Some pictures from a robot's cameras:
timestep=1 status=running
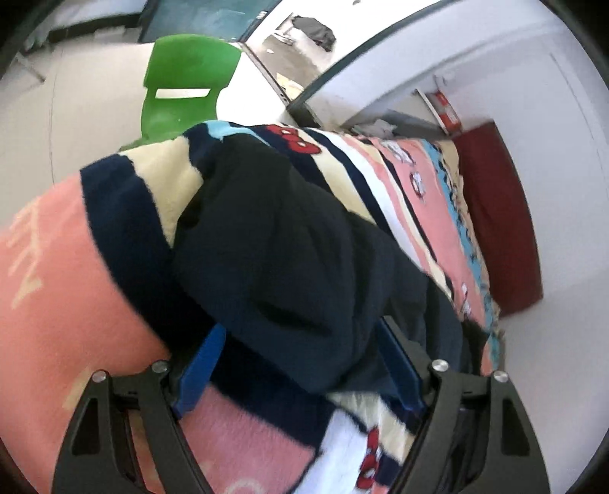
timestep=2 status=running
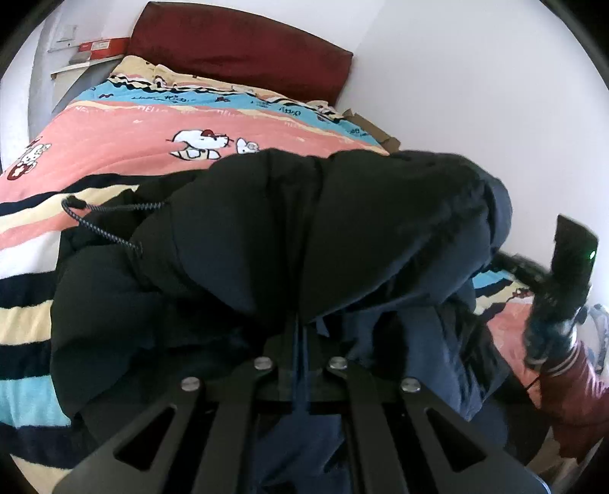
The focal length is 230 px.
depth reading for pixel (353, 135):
42.9 inches
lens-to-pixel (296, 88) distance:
48.7 inches
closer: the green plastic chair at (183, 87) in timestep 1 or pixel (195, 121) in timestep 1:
the green plastic chair at (183, 87) in timestep 1
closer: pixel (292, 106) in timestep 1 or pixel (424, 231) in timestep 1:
pixel (424, 231) in timestep 1
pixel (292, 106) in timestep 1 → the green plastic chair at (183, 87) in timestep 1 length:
35.4 inches
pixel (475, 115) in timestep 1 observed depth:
41.0 inches
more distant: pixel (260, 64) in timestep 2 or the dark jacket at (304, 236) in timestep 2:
pixel (260, 64) in timestep 2
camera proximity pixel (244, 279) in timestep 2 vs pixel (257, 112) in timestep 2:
pixel (244, 279) in timestep 2
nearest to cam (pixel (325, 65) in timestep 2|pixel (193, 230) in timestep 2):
pixel (193, 230) in timestep 2
